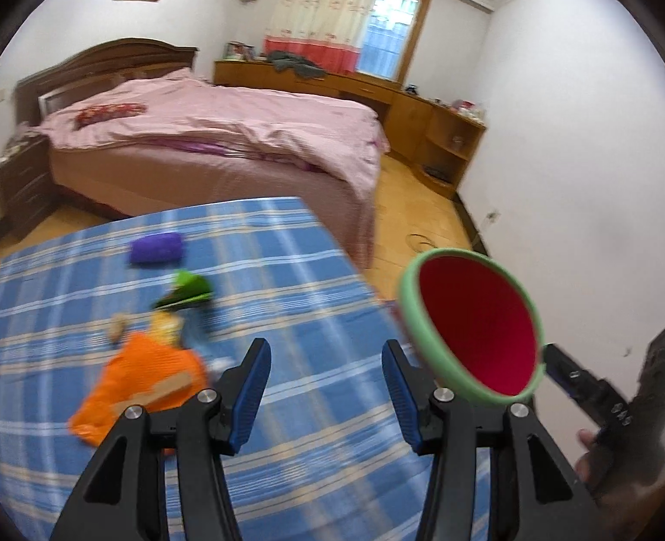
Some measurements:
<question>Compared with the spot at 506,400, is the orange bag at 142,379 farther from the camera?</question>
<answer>No.</answer>
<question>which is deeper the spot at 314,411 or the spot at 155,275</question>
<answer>The spot at 155,275.</answer>
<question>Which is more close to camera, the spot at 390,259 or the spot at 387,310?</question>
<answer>The spot at 387,310.</answer>
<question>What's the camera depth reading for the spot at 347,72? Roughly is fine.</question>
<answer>Around 257 centimeters.</answer>
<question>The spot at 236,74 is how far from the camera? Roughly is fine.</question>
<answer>Around 248 centimeters.</answer>
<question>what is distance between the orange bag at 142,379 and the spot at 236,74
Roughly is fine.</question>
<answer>Around 359 centimeters.</answer>
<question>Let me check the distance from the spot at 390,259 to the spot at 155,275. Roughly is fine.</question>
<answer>Around 120 centimeters.</answer>
